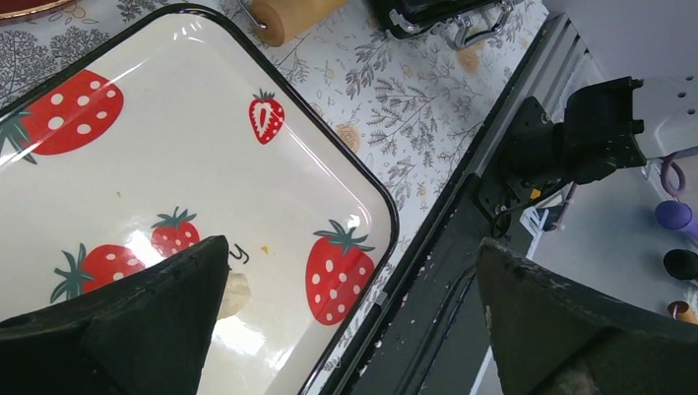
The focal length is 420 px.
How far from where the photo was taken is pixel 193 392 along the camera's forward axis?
0.393ft

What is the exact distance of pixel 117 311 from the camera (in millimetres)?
82

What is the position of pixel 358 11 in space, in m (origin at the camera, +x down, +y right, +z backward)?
(-0.189, 0.010, -0.428)

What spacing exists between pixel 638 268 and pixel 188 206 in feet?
2.200

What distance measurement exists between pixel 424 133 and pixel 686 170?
0.609 m

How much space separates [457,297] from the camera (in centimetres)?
43.2

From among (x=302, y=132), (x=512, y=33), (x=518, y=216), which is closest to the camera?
(x=302, y=132)

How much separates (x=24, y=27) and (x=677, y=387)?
357 mm

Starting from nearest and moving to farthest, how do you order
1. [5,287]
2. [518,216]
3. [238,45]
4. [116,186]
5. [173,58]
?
[5,287] < [116,186] < [173,58] < [238,45] < [518,216]

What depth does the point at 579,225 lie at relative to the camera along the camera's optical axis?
0.577 meters

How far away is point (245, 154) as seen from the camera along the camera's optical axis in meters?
0.333

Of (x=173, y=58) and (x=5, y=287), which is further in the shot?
(x=173, y=58)

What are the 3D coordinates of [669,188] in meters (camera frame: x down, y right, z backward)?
(-0.016, 0.584, -0.754)

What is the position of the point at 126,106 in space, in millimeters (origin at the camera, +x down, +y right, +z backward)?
(-63, -154, -292)

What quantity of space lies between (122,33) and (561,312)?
1.028 feet

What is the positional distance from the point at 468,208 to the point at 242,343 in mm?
276

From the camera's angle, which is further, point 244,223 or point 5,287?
point 244,223

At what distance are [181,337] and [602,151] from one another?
0.420m

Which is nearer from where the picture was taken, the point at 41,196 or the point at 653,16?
the point at 41,196

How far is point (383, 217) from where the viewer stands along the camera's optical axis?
38.8 centimetres

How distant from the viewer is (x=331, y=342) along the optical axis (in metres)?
0.334

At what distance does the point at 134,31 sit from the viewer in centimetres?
29.3

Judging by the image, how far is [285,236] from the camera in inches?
13.37
